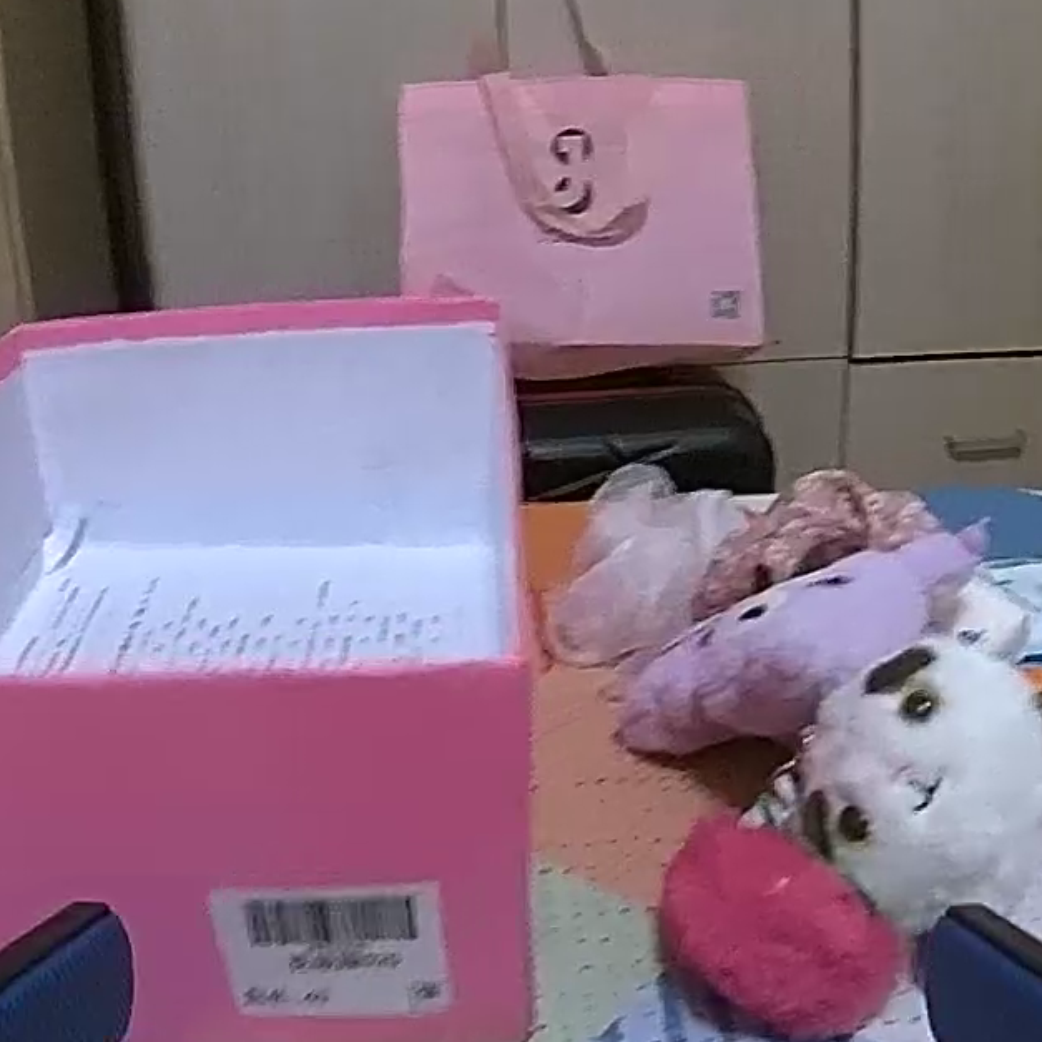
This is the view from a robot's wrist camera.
Q1. Measure the width of the magenta fuzzy ball from the image.
A1. approx. 0.040 m

Q2. Could you estimate how far the white plush animal at <931, 765> is from the camera?
A2. approx. 0.278 m

Q3. Who's farther from the camera here, the magenta fuzzy ball or the purple plush?
A3. the purple plush

